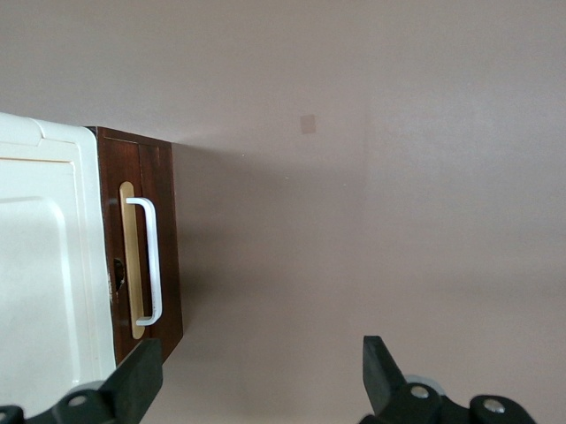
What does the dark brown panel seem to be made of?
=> It seems to be made of wood.
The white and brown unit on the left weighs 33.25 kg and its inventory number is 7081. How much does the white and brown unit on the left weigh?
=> It weighs 33.25 kg.
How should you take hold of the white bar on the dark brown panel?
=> Close your fingers gently around its middle.
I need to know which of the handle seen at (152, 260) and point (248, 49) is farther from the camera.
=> point (248, 49)
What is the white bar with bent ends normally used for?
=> Pulling something open
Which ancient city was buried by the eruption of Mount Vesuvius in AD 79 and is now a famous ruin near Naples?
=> Pompeii
